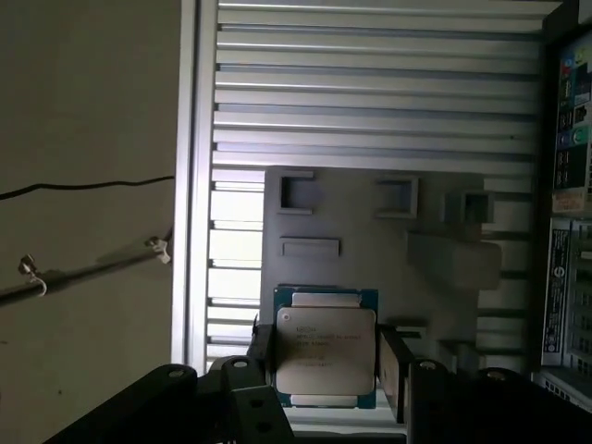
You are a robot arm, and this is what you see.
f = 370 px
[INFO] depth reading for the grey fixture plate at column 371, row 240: 14.3 inches
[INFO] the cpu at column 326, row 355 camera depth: 6.1 inches
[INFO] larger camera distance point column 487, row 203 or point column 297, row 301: point column 487, row 203
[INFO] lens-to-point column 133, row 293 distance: 47.4 inches
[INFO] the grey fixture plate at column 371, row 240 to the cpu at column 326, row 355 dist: 8.6 inches
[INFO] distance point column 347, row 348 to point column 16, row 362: 59.2 inches
